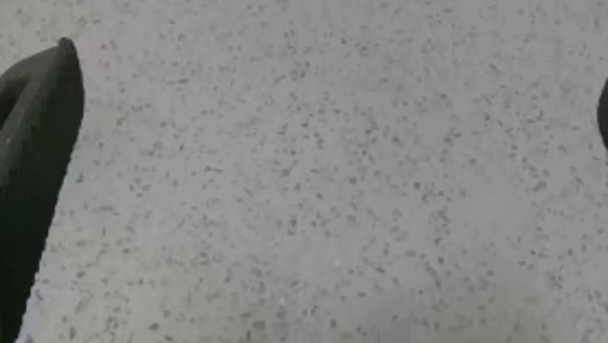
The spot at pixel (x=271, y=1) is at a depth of 40.1 centimetres.
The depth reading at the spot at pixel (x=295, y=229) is 30.7 centimetres.
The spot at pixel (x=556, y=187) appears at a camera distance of 32.5 centimetres.
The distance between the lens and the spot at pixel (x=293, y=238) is 30.4 centimetres.
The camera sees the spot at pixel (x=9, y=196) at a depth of 9.1 centimetres.
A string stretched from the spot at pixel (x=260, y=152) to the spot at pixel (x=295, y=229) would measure 4.5 centimetres.
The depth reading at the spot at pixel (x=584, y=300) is 29.1 centimetres.
